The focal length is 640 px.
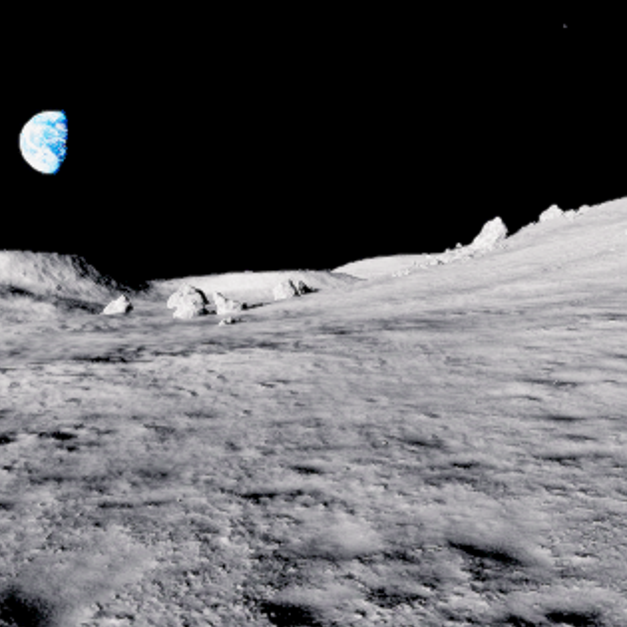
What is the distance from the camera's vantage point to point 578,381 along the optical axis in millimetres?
12981

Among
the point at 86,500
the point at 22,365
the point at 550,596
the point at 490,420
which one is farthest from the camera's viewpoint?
the point at 22,365

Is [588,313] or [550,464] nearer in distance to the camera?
[550,464]

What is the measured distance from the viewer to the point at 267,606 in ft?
18.0

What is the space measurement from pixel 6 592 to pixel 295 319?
3702cm

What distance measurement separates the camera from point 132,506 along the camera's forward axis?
876 centimetres

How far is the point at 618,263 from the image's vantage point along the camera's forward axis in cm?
3835

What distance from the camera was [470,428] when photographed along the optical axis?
1047 cm

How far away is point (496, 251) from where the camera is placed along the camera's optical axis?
5678cm

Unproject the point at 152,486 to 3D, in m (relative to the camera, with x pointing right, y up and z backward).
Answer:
(-2.21, -2.51, -9.55)

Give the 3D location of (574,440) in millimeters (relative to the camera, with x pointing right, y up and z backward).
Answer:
(3979, -1954, -9061)

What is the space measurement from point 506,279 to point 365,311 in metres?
10.5

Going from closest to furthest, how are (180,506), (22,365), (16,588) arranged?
(16,588) → (180,506) → (22,365)

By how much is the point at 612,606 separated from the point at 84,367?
24.1 m

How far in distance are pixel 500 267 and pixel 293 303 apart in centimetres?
2089

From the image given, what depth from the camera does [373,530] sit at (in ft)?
22.4

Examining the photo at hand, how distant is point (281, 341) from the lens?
27972 millimetres

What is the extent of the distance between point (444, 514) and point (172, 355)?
70.2ft

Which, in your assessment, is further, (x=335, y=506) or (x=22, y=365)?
(x=22, y=365)

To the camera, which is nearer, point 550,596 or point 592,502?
point 550,596

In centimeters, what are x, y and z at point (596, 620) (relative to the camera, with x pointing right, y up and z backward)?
(216, -236, -445)

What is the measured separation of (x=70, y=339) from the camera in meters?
49.4

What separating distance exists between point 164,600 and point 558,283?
3477 cm
